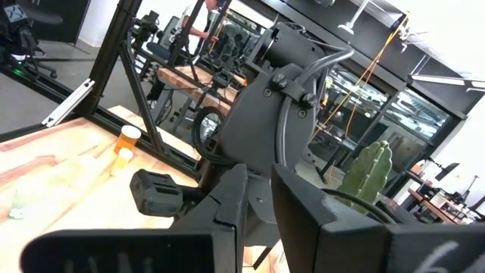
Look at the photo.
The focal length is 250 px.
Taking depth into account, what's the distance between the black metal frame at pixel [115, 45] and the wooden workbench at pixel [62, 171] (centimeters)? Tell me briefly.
About 31.6 centimetres.
